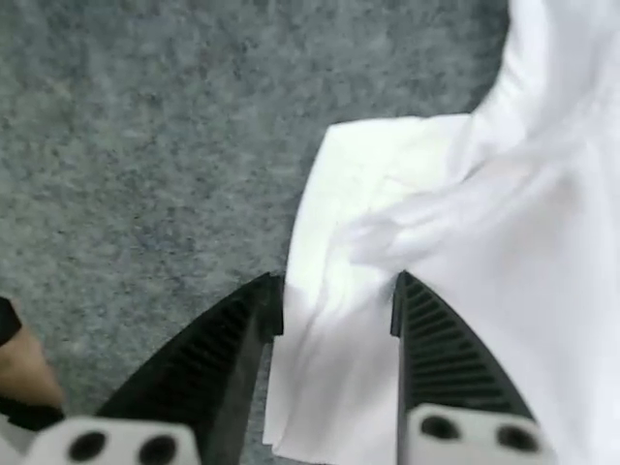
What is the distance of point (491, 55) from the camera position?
0.303ft

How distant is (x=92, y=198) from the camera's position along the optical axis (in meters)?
0.115

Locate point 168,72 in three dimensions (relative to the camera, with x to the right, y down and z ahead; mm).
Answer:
(-30, -35, 99)

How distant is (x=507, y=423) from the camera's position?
0.075 meters

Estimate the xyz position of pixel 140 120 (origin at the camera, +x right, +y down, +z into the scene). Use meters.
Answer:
(-0.039, -0.025, 0.105)

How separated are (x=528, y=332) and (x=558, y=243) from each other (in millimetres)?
28

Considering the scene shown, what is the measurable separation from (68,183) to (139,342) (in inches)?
2.13

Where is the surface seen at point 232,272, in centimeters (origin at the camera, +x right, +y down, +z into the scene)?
(-2.0, 1.3, 12.4)

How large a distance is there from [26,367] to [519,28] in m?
0.172

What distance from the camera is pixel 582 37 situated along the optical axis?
0.088 metres

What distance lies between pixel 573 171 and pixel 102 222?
11.8 cm

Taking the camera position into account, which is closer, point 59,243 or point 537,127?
point 537,127

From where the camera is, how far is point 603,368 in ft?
0.413

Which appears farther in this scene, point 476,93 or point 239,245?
point 239,245

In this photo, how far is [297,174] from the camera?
108mm

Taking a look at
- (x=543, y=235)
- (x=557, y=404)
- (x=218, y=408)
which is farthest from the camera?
(x=557, y=404)

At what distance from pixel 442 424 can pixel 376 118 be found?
0.210 feet

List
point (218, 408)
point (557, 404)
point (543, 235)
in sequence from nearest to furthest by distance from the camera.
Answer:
1. point (218, 408)
2. point (543, 235)
3. point (557, 404)

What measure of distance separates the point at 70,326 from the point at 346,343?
8.5cm

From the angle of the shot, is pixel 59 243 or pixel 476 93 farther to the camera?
pixel 59 243

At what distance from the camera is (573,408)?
131mm

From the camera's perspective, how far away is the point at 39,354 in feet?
0.473

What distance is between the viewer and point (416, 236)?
4.41 inches
